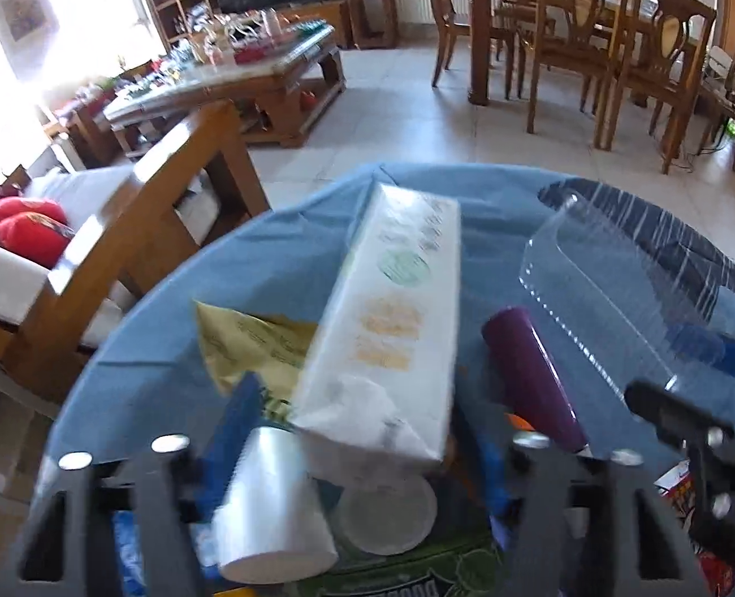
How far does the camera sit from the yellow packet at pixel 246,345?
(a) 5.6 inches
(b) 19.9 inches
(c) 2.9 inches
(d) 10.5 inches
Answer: (a)
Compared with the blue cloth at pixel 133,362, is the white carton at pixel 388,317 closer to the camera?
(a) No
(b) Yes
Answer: (b)
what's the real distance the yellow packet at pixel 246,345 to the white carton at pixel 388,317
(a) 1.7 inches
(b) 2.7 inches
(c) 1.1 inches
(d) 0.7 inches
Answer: (b)
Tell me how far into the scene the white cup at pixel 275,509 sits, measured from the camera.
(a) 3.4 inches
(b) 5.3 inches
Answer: (a)
